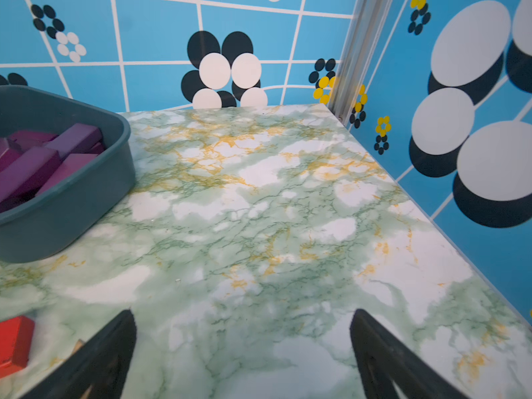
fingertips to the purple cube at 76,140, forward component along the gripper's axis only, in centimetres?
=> 18.3 centimetres
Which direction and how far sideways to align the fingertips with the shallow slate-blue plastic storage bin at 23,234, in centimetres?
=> left: 16.3 centimetres
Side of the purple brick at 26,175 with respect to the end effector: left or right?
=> left
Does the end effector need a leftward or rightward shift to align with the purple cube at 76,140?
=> left
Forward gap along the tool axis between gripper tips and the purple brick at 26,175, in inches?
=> 4.7 inches
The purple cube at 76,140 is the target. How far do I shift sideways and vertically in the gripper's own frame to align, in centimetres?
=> left: 18.0 centimetres / up: 2.8 centimetres
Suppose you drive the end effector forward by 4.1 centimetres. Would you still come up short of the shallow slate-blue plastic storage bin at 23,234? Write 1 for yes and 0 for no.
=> 1
